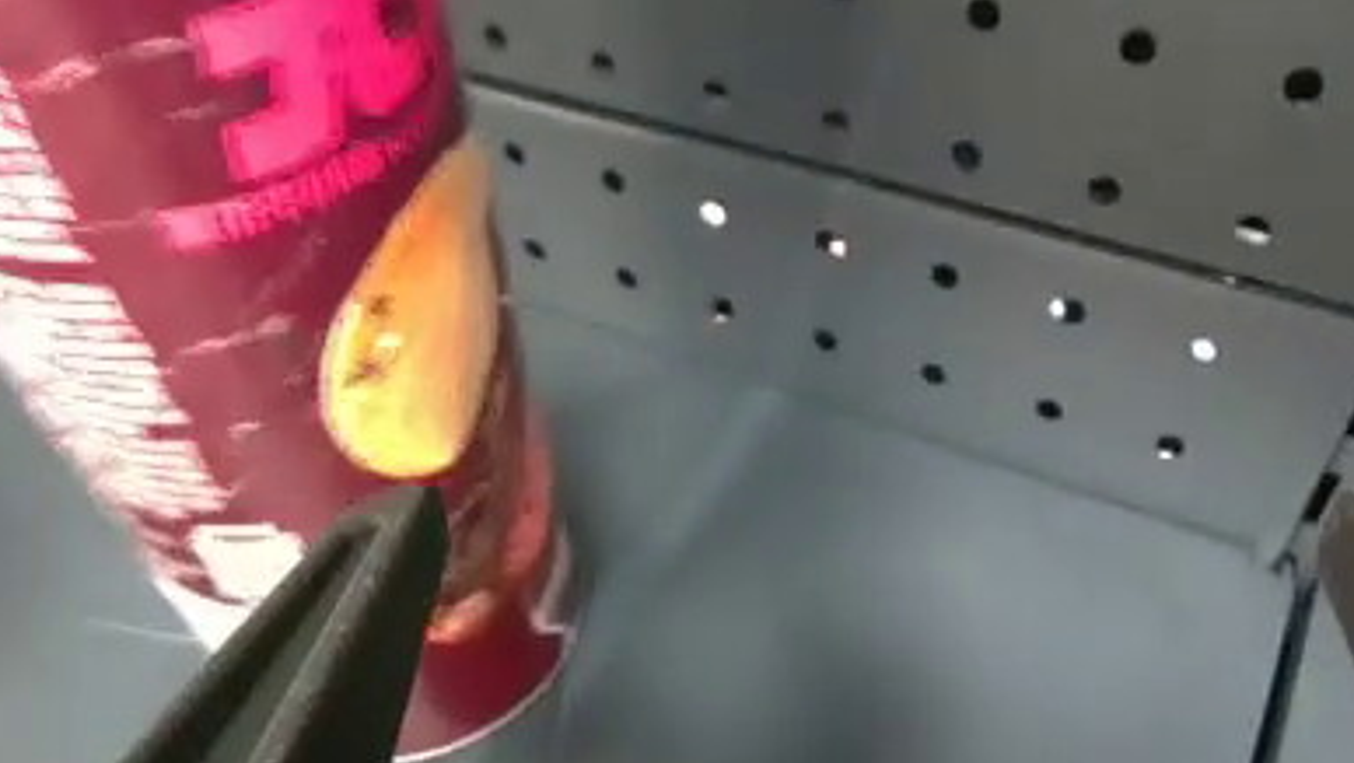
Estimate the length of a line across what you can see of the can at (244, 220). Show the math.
Actual size ≈ 6.4 cm
Edges: (15, 385), (453, 71)
Size in pixels = √((453 − 15)² + (385 − 71)²) = 539 px
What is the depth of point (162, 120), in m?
0.11
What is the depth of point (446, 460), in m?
0.16
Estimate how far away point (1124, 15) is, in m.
0.17
